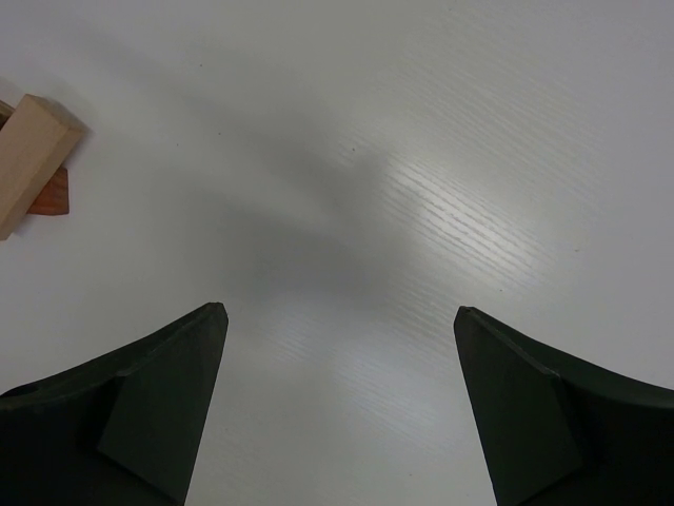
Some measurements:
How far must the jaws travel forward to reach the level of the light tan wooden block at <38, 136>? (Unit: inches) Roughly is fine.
5

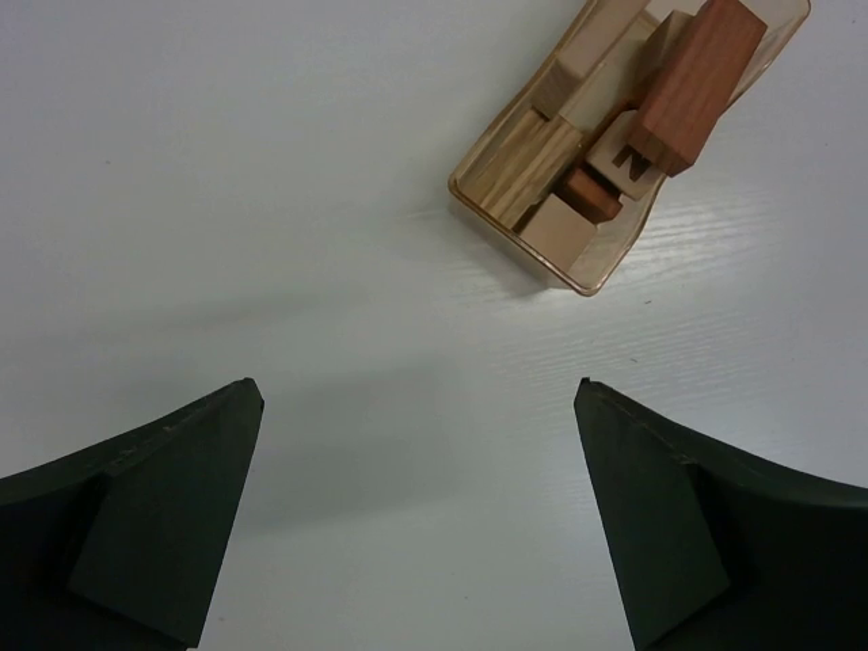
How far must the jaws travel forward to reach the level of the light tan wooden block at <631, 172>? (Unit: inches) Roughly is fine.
5

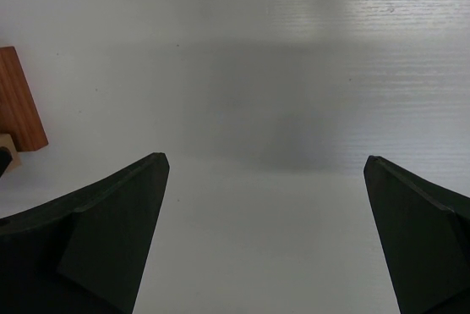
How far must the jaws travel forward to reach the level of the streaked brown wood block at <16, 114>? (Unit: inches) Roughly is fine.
4

